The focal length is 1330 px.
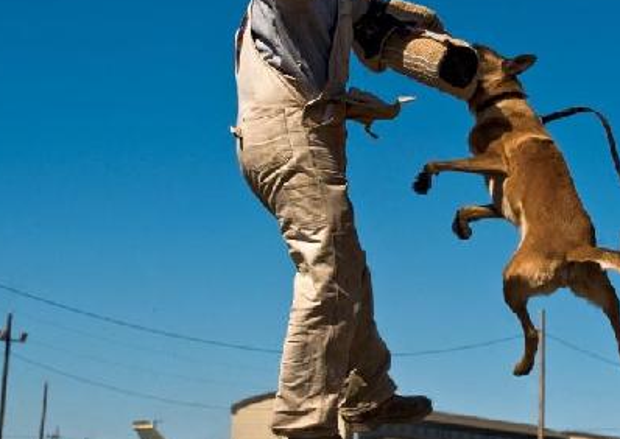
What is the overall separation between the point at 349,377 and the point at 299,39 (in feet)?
5.49

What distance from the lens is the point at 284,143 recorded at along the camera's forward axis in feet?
19.0

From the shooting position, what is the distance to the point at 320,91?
5907 millimetres

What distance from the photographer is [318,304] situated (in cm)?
573

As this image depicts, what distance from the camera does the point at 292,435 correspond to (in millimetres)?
5807

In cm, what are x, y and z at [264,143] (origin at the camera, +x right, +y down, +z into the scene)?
(-20, -33, 584)

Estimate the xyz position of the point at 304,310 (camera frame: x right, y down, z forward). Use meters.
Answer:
(-0.02, 0.39, 5.75)

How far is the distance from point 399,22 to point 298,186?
120 centimetres

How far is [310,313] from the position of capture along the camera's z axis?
574 cm

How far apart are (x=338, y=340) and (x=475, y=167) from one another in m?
1.58

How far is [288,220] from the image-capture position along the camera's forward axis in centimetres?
582

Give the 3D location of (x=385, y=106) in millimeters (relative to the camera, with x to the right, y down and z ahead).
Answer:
(343, -513, 6028)

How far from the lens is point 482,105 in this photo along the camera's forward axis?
7009mm

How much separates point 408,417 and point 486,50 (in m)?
2.05

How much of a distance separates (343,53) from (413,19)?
794 mm

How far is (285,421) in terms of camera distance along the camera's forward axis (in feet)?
19.0

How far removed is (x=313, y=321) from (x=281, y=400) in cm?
38

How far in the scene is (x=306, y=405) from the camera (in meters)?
5.75
